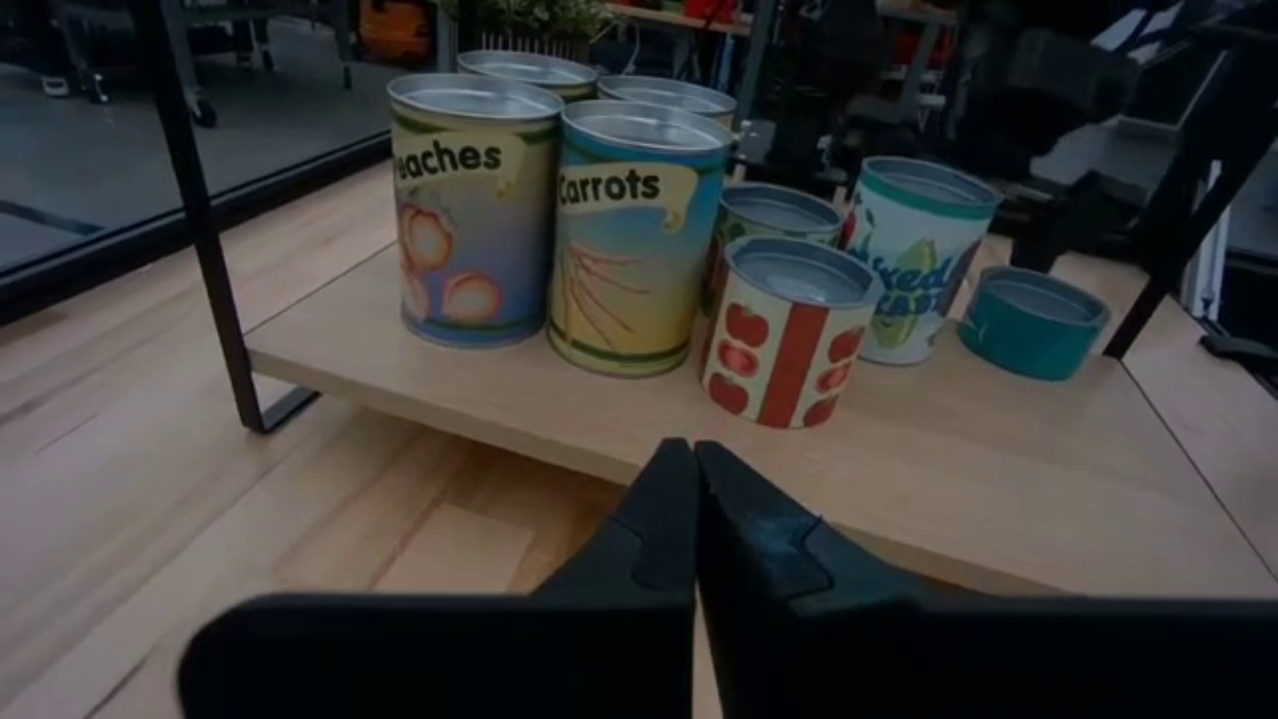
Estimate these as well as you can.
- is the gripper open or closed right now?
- it looks closed, with the two dark fingertips touching.
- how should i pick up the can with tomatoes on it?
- grip it gently around the sides, and watch out for the cans right next to it.
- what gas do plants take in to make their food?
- carbon dioxide
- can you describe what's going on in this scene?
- a dark gripper is pointed at a low wooden shelf with a black metal frame, which holds a group of colourful food cans. the cans have pictures of fruit and vegetables on them, and a short teal one sits off to the right. behind the shelf there's a darker, cluttered room with some equipment and a plant.
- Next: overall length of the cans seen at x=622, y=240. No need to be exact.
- about 0.12 m
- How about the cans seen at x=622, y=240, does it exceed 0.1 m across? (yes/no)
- no
